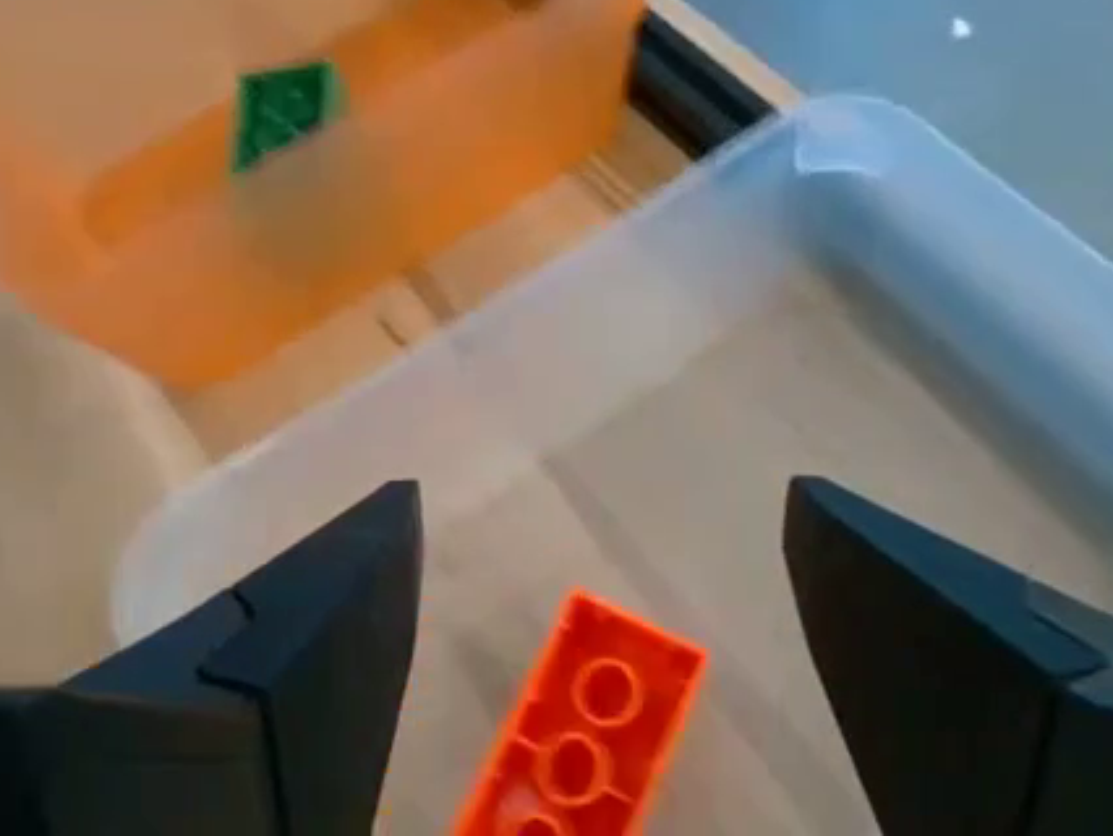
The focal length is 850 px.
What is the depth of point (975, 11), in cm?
135.1
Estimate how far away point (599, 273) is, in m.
0.19
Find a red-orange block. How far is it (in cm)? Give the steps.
Location: (570, 719)
Edges: (516, 711), (657, 780)
Span in the image = √((657 − 516)² + (780 − 711)²) = 157 px
Actual span ≈ 3.0 cm
Distance = focal length × actual span / span in the image = 850 × 3.0 / 157 = 16.2 cm
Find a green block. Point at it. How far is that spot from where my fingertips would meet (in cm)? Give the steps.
Where the fingertips would meet: at (616, 510), depth ≈ 10.9 cm
Green block: at (283, 111), depth ≈ 26.7 cm
Ahead = object depth − fingertip depth = 26.7 − 10.9 = 15.8 cm
Right of the fingertips ≈ -9.0 cm
Down from the fingertips ≈ -10.0 cm
Total distance = √(ahead² + right² + down²) = √(15.8² + (-9.0)² + (-10.0)²) = 20.8 cm
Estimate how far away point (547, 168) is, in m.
0.26
